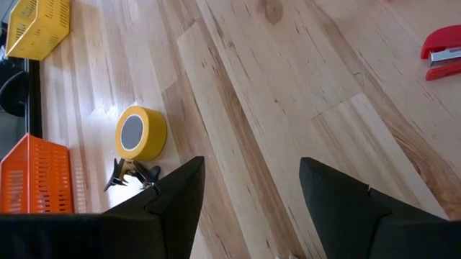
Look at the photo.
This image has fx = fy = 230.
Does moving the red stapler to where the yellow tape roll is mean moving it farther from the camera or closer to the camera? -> farther
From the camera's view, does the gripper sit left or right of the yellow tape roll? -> right
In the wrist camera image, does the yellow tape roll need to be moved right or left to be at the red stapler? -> right
